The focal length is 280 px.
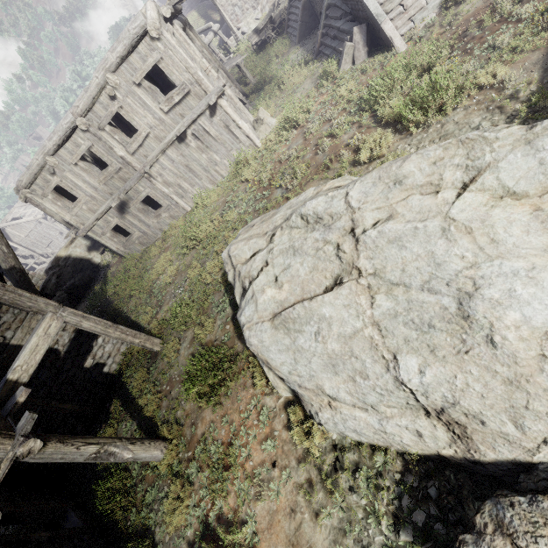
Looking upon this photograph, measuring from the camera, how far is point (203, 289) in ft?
31.0

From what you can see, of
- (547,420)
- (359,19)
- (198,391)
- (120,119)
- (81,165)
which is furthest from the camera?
(120,119)

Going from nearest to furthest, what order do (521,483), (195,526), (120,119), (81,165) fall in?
1. (521,483)
2. (195,526)
3. (81,165)
4. (120,119)

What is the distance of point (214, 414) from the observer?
6.47 meters

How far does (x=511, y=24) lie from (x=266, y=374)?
397 inches

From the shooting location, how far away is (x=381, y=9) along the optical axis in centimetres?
939

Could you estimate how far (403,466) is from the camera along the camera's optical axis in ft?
12.8

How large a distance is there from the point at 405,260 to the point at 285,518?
14.6 ft

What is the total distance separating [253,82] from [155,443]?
20.2 metres

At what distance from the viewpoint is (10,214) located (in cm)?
4342

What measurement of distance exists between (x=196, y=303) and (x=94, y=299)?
31.7 feet

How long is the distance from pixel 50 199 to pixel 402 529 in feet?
53.7

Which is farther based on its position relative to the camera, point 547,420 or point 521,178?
point 521,178

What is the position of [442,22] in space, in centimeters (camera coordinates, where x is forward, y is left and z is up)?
(870, -523, 780)

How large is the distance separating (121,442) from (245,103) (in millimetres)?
15765

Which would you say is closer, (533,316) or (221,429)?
(533,316)

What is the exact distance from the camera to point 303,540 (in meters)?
4.18

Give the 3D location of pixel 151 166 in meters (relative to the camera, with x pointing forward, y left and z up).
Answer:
(12.26, 5.32, 4.69)

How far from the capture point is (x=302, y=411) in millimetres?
5137

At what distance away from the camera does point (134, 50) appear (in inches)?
380

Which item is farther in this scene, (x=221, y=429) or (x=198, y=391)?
(x=198, y=391)

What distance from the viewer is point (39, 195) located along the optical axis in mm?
12612

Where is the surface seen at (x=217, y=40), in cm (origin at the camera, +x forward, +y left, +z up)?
(3337, 659, 2758)
